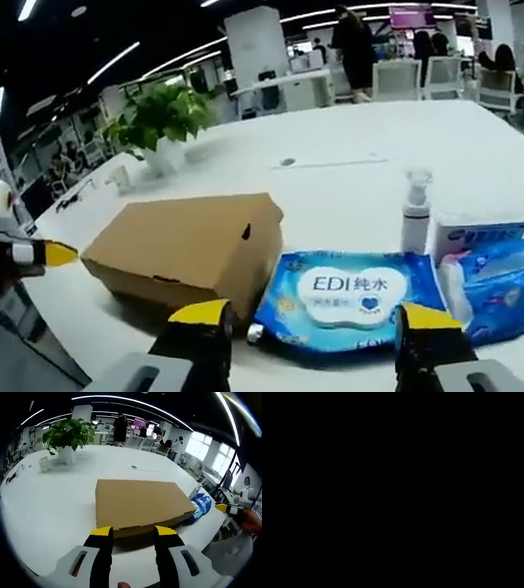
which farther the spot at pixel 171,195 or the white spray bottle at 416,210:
spot at pixel 171,195
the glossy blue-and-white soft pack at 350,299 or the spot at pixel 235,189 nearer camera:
glossy blue-and-white soft pack at 350,299
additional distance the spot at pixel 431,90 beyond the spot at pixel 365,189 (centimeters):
141.8
